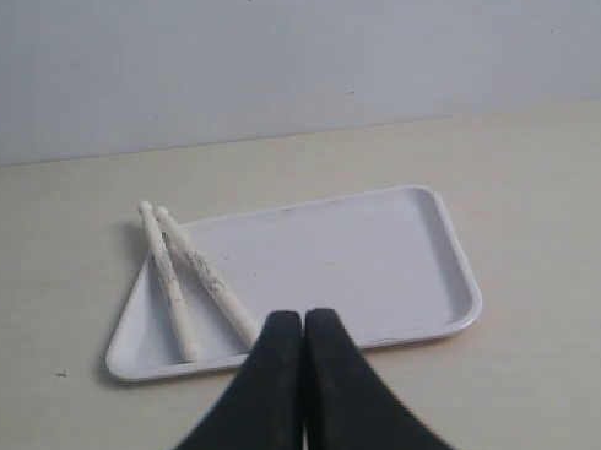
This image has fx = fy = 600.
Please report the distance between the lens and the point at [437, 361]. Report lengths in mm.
383
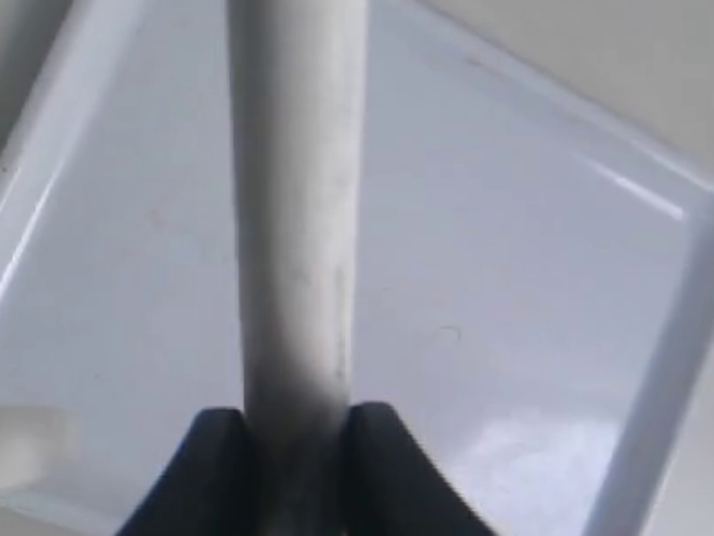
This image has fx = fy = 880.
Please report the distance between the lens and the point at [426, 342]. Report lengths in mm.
309
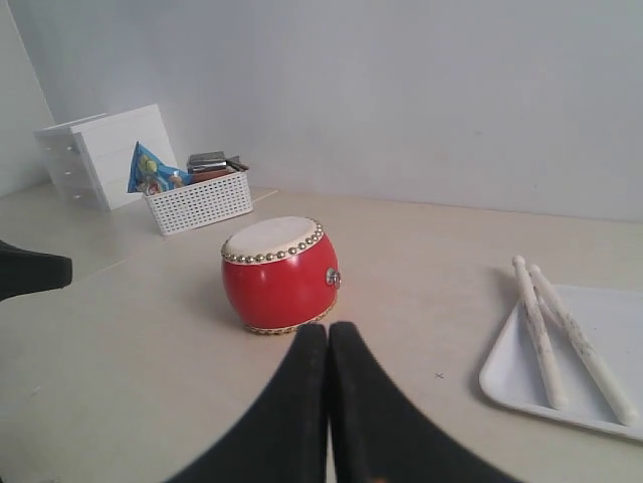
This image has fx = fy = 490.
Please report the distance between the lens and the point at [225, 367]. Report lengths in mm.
542
